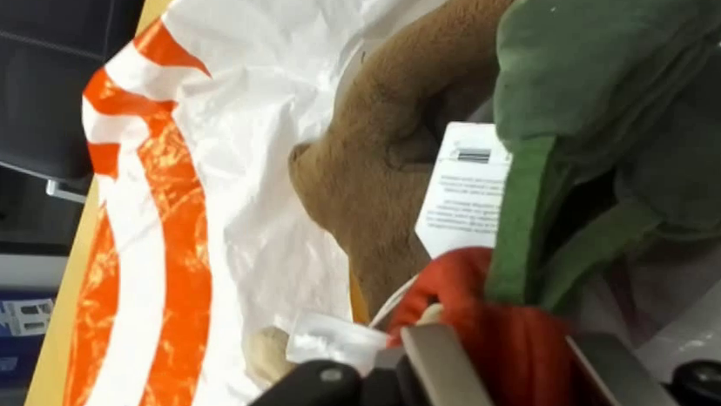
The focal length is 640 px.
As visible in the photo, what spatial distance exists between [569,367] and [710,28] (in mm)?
82

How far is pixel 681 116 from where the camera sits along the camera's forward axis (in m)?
0.161

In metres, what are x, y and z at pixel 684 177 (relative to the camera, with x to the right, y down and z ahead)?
(0.079, -0.006, 0.157)

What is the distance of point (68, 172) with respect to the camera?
2.670ft

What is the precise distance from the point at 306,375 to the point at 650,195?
9.7 cm

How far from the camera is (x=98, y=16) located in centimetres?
88.1

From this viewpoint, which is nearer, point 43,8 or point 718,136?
point 718,136

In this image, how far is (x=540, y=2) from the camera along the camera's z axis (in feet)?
0.499

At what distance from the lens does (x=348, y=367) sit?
11.8cm

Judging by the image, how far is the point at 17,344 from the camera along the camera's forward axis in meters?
3.624

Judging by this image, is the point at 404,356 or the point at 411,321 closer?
the point at 404,356

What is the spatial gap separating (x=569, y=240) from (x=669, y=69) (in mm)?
44

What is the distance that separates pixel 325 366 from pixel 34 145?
2.625ft

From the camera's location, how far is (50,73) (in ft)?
2.750

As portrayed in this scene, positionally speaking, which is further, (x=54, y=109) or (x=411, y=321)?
(x=54, y=109)

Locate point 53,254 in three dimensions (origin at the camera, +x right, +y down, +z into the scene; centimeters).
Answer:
(-191.9, 32.7, 398.4)

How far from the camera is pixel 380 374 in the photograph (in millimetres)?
130
